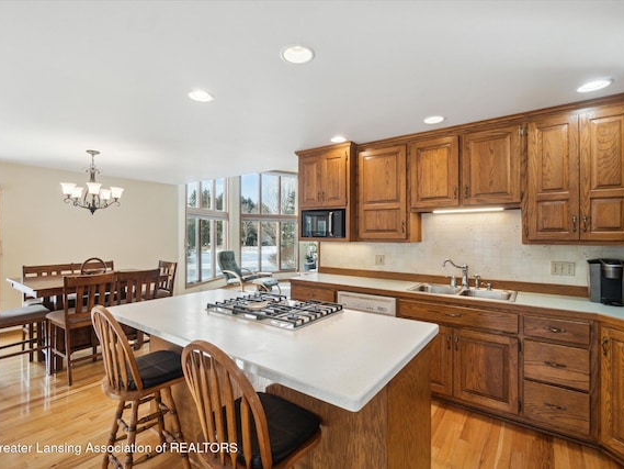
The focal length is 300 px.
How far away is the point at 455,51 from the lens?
1687mm

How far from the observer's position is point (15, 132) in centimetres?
298

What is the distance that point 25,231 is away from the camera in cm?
438

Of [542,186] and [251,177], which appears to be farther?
[251,177]

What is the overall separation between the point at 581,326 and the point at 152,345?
2935 mm

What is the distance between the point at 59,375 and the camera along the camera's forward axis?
3.07 meters

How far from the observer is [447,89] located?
2.13 m

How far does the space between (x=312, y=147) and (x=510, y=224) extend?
2153mm

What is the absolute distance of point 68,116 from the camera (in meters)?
2.60

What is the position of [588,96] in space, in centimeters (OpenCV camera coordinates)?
(197, -99, 222)

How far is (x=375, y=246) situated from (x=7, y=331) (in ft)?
17.4

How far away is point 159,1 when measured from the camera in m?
1.31

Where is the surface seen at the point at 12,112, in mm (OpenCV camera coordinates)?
(-2519, -1023, 2494)

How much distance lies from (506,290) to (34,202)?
246 inches

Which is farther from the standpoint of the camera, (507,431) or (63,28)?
(507,431)

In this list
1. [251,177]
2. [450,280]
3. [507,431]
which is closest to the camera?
[507,431]

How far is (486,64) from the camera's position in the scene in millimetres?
1823

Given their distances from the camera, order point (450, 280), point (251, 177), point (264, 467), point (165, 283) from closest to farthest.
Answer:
1. point (264, 467)
2. point (450, 280)
3. point (165, 283)
4. point (251, 177)

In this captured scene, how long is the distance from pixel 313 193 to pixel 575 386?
2741 mm

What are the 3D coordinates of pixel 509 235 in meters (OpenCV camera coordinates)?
(1.79, 0.01, 2.82)

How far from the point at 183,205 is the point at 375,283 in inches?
198

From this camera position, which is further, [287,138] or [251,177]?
[251,177]

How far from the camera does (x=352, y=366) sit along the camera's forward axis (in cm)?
112
